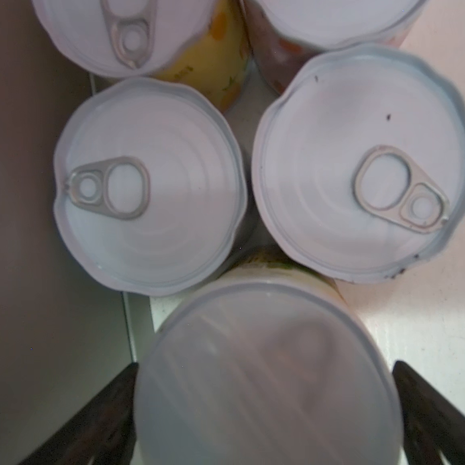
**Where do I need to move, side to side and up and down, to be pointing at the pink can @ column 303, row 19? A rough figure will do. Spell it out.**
Right two centimetres, then up ten centimetres

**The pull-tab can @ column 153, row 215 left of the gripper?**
Yep

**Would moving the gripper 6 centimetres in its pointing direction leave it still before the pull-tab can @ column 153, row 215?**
Nope

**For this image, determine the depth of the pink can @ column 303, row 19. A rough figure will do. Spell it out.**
Nine centimetres

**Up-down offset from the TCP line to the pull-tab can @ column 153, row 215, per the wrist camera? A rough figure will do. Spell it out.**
Up four centimetres

